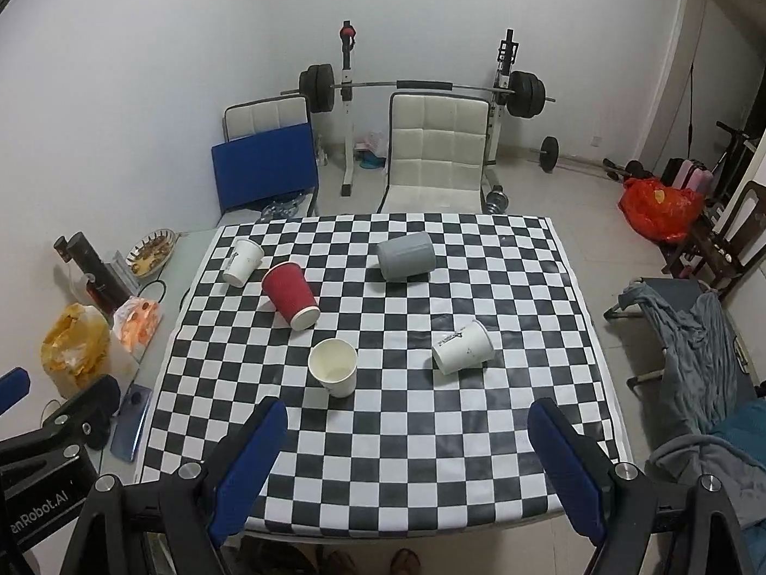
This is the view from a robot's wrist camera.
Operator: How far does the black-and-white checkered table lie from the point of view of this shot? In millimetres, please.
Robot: Approx. 491 mm
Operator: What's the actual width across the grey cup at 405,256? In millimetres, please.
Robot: Approx. 109 mm
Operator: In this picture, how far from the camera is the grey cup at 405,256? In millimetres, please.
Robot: Approx. 648 mm
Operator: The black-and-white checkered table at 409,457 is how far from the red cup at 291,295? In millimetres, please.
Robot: Approx. 348 mm
